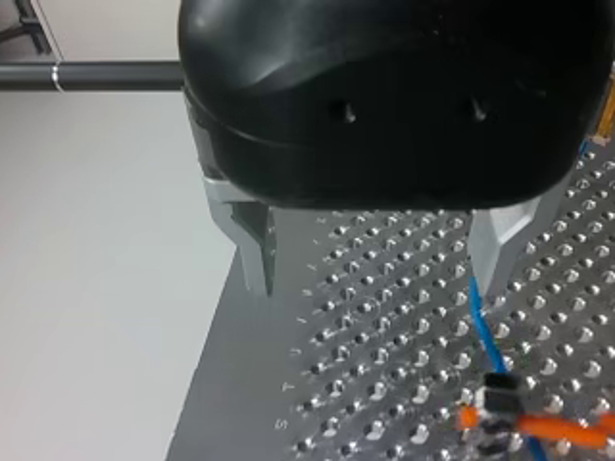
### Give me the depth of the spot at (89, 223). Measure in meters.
Approximately 1.48m.

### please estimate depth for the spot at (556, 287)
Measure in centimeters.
Maybe 31cm.

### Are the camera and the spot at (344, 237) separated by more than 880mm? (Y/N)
N

